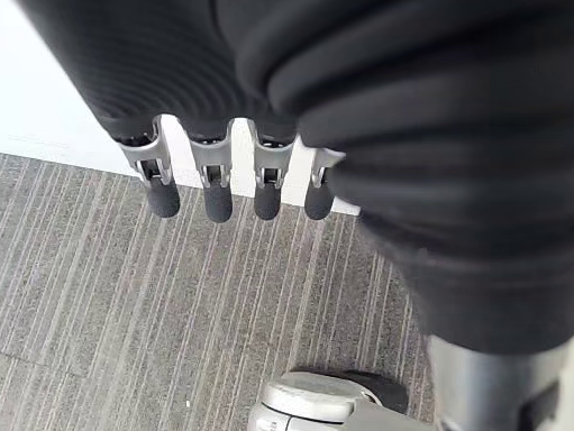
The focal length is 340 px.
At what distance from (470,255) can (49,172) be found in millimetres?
731

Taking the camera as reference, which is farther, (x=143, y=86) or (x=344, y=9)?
(x=143, y=86)

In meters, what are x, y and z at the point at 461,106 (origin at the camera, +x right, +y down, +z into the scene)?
(0.027, -0.017, 0.054)

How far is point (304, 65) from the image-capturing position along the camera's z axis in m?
0.062

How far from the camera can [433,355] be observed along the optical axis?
87mm

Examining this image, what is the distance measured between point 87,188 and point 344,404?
56.7 centimetres

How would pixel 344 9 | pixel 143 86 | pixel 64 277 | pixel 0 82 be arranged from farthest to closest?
pixel 64 277, pixel 0 82, pixel 143 86, pixel 344 9

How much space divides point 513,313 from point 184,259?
1.795ft

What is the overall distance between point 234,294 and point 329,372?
0.631ft

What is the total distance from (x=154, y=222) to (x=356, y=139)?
57.4 cm

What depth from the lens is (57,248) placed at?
0.590 meters

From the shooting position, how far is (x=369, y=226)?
0.078 metres

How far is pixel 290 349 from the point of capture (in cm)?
52.5

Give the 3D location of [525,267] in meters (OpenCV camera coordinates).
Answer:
(0.047, 0.010, 0.068)

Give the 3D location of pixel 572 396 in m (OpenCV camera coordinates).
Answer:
(0.276, 0.176, 0.322)

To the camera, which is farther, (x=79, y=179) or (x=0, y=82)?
(x=79, y=179)

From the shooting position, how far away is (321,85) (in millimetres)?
64

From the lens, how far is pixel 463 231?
65 millimetres

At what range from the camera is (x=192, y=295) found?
21.83 inches

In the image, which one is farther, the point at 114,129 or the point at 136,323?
the point at 136,323

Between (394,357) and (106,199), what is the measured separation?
55.2 cm

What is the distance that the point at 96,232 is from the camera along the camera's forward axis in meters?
0.591

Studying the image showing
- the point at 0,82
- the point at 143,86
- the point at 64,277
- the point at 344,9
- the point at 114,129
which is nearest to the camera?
the point at 344,9
